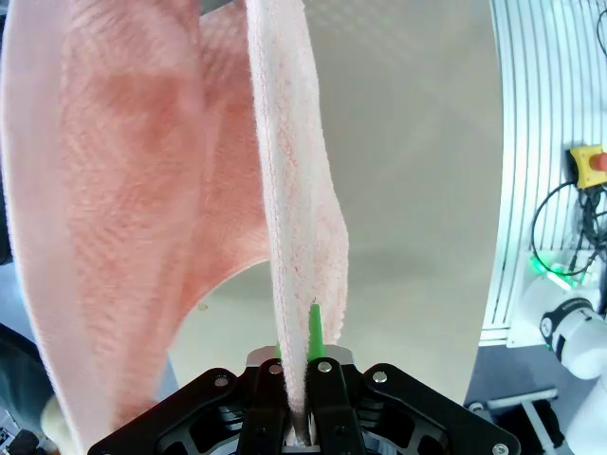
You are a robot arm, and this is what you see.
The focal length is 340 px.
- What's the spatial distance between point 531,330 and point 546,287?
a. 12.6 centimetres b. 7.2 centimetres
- a.
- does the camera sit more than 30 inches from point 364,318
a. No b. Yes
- a.
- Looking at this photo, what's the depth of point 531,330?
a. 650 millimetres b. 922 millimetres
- a.
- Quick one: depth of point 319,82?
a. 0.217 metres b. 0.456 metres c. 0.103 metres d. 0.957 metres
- b.
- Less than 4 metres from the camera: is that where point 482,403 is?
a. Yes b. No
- a.
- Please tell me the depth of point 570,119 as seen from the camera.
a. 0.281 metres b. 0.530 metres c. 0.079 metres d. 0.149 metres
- b.
